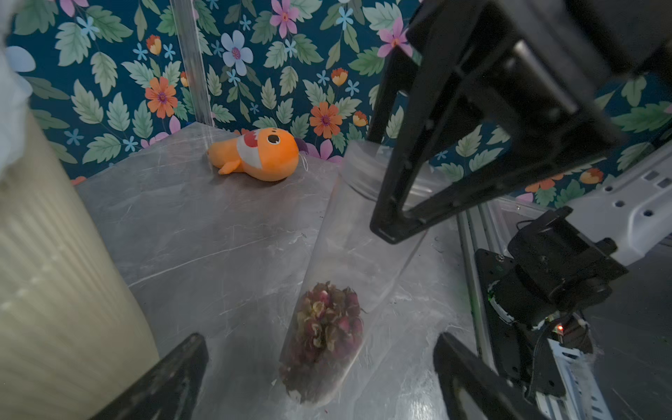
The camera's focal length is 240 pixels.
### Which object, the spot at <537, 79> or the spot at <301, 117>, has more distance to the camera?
the spot at <301, 117>

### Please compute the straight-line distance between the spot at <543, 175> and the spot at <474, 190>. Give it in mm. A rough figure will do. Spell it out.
nineteen millimetres

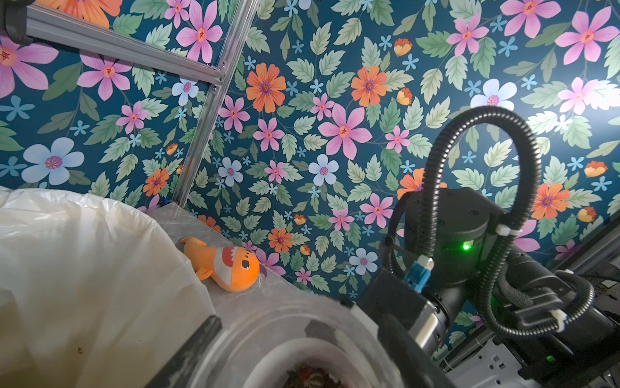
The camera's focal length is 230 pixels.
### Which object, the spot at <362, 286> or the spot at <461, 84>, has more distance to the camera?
the spot at <362, 286>

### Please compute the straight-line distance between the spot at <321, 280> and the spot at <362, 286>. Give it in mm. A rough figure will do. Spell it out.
one hundred thirty-one millimetres

